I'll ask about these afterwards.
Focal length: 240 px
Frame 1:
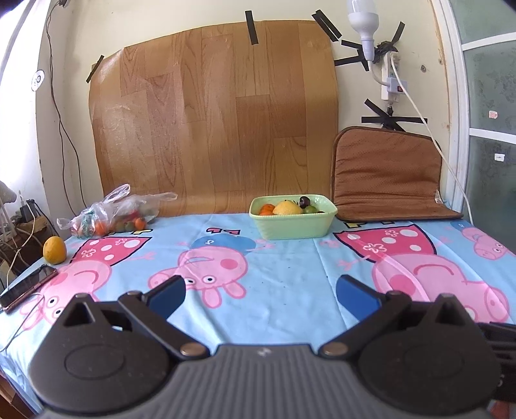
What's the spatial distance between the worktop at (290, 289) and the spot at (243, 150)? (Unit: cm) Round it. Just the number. 43
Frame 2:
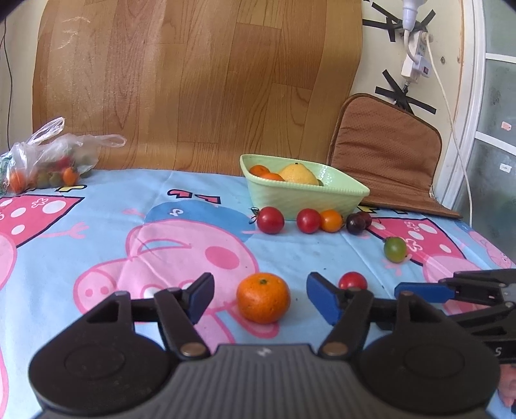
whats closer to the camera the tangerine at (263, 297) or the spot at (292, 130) tangerine at (263, 297)
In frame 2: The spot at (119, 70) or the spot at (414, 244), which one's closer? spot at (414, 244)
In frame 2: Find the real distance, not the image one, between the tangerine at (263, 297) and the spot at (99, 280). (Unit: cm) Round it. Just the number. 13
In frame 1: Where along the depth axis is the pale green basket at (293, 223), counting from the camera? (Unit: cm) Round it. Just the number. 43
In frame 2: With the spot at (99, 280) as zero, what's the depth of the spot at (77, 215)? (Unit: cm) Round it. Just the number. 7
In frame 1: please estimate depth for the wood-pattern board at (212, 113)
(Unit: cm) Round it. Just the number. 58
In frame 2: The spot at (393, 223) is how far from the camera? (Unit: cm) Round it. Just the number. 36
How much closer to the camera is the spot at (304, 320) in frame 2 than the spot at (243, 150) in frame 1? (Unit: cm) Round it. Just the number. 46
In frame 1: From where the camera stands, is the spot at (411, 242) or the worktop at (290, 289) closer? worktop at (290, 289)
